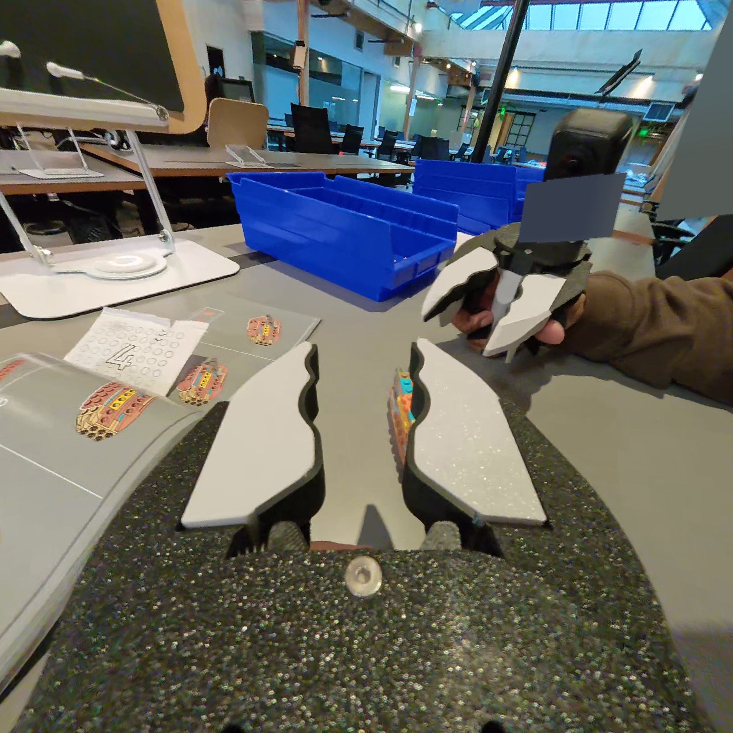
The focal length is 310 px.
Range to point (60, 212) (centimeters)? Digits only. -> 120.4
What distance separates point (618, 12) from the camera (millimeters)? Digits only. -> 4750
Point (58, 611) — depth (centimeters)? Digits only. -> 12.3
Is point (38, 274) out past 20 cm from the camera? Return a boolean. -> True
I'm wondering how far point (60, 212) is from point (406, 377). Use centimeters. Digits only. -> 168.2
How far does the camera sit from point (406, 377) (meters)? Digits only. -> 0.229
